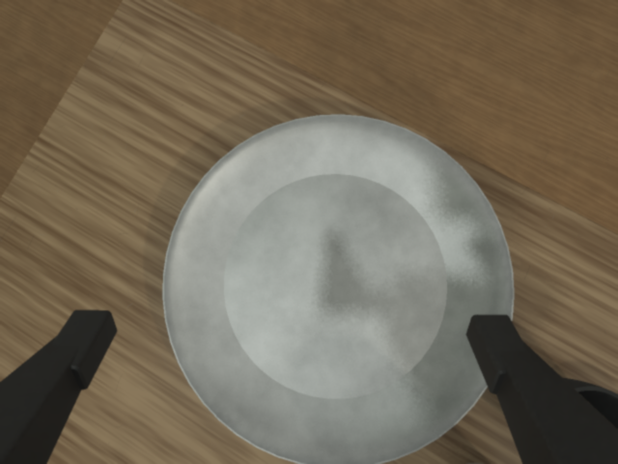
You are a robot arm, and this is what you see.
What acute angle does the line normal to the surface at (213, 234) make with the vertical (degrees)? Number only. 18
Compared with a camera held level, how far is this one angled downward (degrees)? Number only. 83
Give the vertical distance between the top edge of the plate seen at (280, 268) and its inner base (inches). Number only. 0.9
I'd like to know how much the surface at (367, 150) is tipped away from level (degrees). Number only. 21
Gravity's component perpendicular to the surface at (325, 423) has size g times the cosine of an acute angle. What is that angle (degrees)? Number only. 19
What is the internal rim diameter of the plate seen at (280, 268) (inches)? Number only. 10.9
